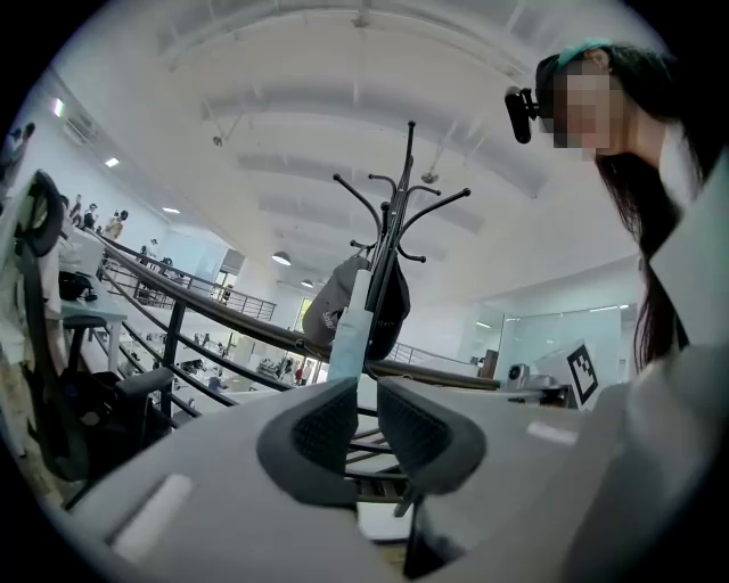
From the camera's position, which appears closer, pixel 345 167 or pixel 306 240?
pixel 345 167

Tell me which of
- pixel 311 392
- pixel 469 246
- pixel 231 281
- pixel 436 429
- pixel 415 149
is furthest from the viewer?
pixel 231 281

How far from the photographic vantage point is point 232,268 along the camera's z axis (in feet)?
14.680

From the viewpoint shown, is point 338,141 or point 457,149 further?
point 338,141

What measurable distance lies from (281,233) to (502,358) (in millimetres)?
7324

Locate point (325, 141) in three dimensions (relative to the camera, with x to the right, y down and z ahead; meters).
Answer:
(-0.657, -2.442, 2.176)

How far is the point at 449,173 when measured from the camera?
2187 millimetres

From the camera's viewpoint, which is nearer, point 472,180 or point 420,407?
point 420,407

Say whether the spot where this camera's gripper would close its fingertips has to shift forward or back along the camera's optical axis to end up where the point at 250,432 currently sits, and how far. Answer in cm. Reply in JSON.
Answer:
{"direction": "back", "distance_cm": 6.3}

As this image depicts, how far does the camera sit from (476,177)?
2.028 m

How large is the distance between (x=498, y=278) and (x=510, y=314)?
207.1cm

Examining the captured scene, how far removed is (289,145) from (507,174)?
3493 millimetres

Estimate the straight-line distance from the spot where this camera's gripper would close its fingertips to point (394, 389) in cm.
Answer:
2.2

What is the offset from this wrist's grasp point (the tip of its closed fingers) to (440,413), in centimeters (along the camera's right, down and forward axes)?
(2.2, -0.5, -5.1)

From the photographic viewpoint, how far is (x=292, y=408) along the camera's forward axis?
6.7cm

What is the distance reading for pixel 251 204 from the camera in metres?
3.853

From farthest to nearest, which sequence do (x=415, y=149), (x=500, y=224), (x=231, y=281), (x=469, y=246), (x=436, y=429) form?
(x=231, y=281) → (x=469, y=246) → (x=500, y=224) → (x=415, y=149) → (x=436, y=429)

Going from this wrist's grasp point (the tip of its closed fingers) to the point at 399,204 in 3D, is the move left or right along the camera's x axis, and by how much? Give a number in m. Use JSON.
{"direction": "right", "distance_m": 0.088}

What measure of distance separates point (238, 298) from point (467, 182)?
20.415ft

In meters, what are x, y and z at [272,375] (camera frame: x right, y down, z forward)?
(-3.476, 2.996, 5.611)

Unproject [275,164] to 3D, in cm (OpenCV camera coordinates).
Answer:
(-186.0, -265.8, 277.8)

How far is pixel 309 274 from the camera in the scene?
6452mm

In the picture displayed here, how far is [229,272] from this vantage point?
442.0cm

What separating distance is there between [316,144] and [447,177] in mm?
2184

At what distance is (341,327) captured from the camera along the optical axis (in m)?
0.319

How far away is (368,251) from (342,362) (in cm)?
30.9

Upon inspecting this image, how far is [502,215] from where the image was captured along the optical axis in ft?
8.236
